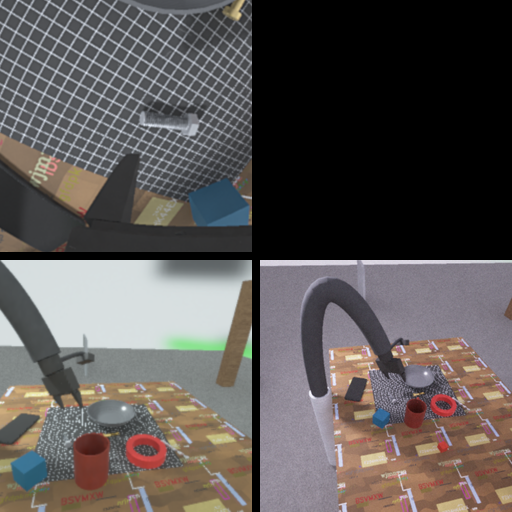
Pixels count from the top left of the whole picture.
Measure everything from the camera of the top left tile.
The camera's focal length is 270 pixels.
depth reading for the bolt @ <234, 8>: 7.4 in
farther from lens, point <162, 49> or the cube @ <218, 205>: The cube @ <218, 205>
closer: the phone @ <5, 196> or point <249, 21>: Point <249, 21>
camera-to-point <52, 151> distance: 9.2 in
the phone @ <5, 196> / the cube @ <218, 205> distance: 8.4 in
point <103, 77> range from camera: 8.3 in
